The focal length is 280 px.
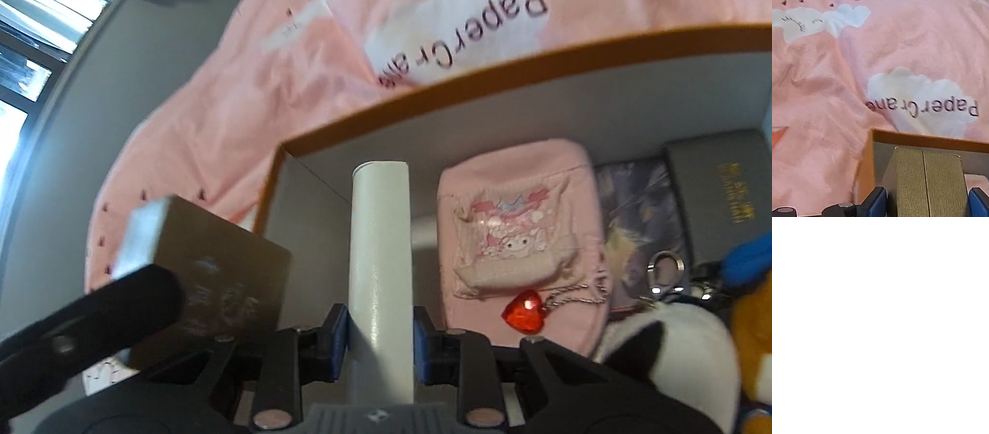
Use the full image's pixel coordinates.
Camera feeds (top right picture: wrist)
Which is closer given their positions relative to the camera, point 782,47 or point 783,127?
point 783,127

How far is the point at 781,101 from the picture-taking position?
0.361 m

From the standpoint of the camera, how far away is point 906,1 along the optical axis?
0.497 meters

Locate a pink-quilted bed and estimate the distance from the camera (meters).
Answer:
(929, 36), 0.443 meters

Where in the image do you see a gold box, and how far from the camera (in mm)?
(927, 198), 131 mm

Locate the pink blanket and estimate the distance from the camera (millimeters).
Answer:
[781, 65], 373 millimeters

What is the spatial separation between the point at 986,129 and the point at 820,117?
23.6 centimetres

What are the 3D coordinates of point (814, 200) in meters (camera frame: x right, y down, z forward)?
(-0.075, 0.098, 0.285)

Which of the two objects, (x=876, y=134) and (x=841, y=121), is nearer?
(x=876, y=134)

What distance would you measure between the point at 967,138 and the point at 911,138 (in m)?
0.149

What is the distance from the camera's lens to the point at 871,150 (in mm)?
240

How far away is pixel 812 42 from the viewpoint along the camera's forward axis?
43.0 centimetres

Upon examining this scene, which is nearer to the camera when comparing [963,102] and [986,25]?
[963,102]

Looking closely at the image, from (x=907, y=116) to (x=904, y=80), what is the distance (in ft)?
0.180

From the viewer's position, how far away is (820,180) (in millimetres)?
303

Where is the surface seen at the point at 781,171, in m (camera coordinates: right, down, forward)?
(-0.115, 0.069, 0.296)

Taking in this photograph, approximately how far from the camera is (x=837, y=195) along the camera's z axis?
30.1 centimetres

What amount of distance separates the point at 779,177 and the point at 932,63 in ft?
0.896

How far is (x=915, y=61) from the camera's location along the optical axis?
0.417m

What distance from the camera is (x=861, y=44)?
42.9cm
